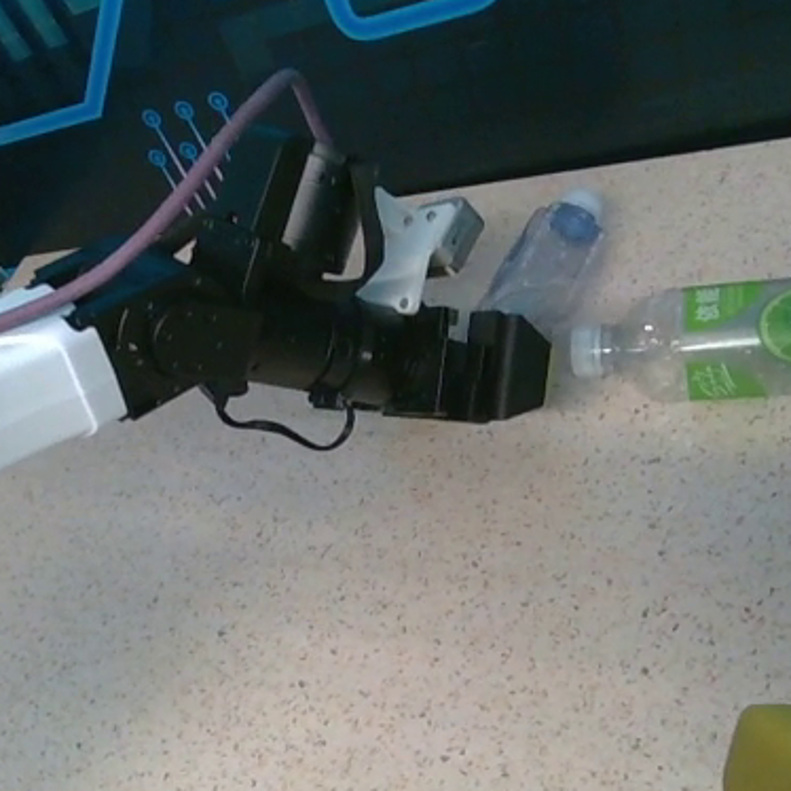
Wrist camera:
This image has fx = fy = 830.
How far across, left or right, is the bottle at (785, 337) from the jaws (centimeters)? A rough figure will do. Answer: 25 centimeters to the right
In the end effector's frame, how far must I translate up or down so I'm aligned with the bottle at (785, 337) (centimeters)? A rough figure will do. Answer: 7 centimeters down
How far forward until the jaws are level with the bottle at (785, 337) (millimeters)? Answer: Approximately 344 millimeters
